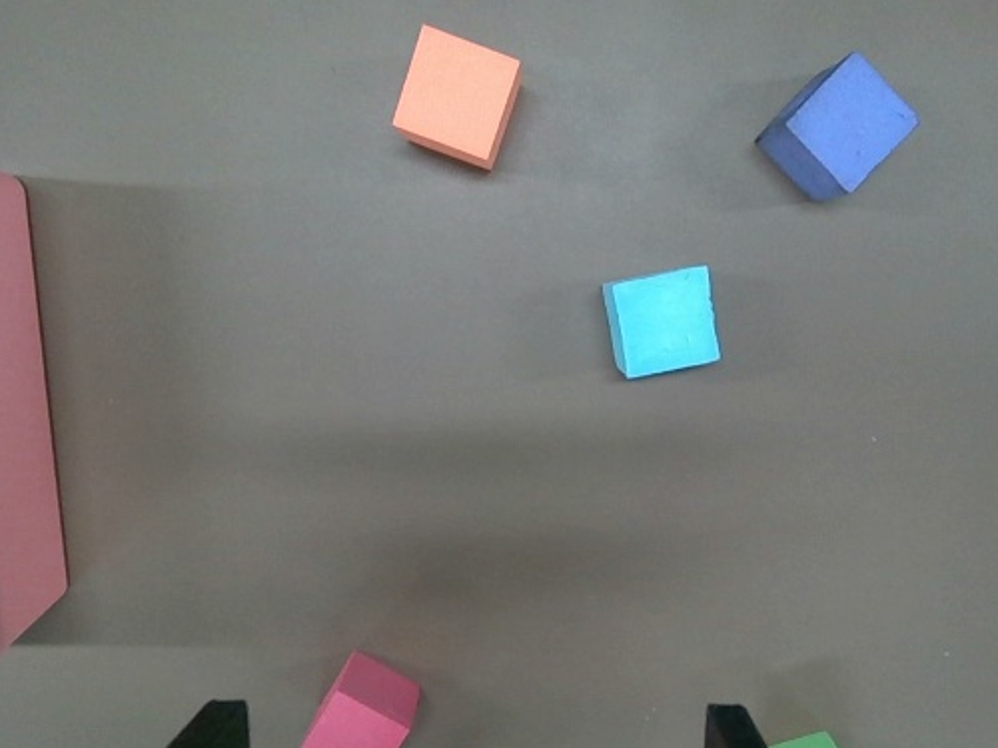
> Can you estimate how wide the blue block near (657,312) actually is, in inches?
Approximately 2.5 inches.
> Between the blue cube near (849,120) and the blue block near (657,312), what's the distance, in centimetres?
Approximately 15.8 centimetres.
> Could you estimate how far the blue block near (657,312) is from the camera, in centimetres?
Approximately 47.9 centimetres.
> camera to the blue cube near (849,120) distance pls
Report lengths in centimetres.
Approximately 45.7 centimetres.
